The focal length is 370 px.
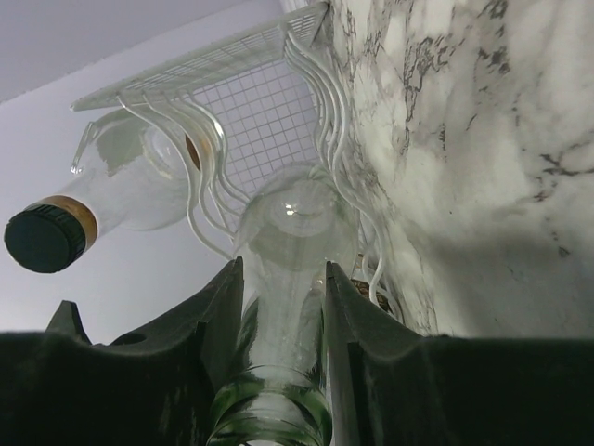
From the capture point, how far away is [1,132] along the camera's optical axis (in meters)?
0.681

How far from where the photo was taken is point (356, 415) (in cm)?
7.0

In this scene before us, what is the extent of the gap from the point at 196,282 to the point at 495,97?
61.9 centimetres

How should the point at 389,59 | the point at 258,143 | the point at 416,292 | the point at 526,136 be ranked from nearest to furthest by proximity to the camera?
the point at 526,136 → the point at 389,59 → the point at 416,292 → the point at 258,143

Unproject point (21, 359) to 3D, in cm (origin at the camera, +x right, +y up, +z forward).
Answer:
(-2.6, -1.2, 3.3)

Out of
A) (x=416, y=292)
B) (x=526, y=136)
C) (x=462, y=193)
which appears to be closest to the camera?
(x=526, y=136)

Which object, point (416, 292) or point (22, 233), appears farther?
point (416, 292)

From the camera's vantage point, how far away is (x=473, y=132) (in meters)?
0.077

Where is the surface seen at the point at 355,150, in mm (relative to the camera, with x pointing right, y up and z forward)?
(40, 55, 267)

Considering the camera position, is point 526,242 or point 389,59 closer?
point 526,242

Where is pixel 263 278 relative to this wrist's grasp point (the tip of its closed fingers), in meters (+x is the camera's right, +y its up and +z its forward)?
(-0.010, -0.003, 0.009)

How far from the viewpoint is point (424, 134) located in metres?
0.107

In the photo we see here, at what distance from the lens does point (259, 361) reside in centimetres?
11.9

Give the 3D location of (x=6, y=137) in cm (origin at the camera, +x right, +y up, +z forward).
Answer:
(-55.6, 16.6, 67.9)

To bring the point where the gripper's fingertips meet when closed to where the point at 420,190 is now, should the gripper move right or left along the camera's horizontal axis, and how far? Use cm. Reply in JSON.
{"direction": "right", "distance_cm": 4.9}

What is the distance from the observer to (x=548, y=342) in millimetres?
34

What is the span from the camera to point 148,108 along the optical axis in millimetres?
226

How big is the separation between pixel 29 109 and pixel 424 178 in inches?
31.95

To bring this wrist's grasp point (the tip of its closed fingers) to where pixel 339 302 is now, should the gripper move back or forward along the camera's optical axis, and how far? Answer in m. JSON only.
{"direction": "back", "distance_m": 0.047}

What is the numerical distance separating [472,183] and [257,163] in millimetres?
565

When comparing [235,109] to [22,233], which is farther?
[235,109]

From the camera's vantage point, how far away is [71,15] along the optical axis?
0.563m

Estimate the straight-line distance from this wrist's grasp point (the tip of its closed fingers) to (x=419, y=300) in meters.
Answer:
0.089

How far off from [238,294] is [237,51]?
169mm

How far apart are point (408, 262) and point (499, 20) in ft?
0.496

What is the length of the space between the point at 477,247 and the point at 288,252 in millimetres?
96

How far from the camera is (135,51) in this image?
0.663 meters
